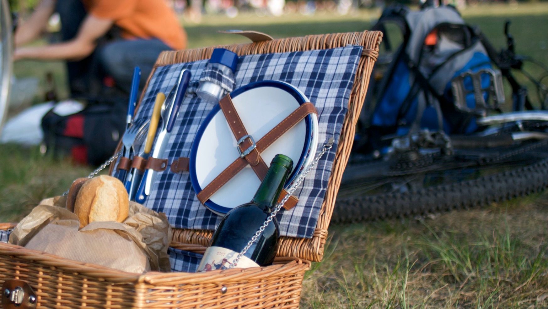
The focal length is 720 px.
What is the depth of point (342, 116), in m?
1.153
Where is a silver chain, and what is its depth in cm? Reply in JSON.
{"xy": [283, 201], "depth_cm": 107.5}
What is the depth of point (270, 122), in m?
1.192
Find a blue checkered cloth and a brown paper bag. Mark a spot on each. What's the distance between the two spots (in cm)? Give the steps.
Blue checkered cloth: pixel (282, 67), depth ≈ 126.4 cm
Brown paper bag: pixel (97, 237), depth ≈ 101.7 cm
Gap in the image plane ≈ 37.9 cm
Depth gap = 126.4 - 101.7 = 24.7 cm
Straight-line distance = √(gap in the image plane² + depth gap²) = √(37.9² + 24.7²) = 45.2 cm
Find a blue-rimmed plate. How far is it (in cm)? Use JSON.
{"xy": [257, 124], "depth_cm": 120.5}
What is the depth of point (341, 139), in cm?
114.7
